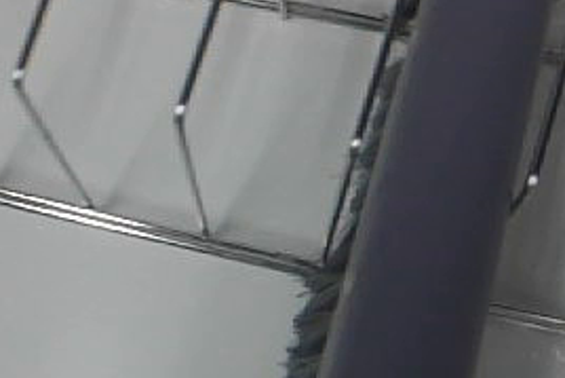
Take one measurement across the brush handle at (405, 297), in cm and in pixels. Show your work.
True span: about 2.7 cm
Edges: (347, 284), (482, 316)
Span in pixels = sqrt((482 - 347)^2 + (316 - 284)^2) = 139 px
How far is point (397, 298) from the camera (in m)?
0.208
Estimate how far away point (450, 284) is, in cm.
20.8
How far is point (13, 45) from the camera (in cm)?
34.2
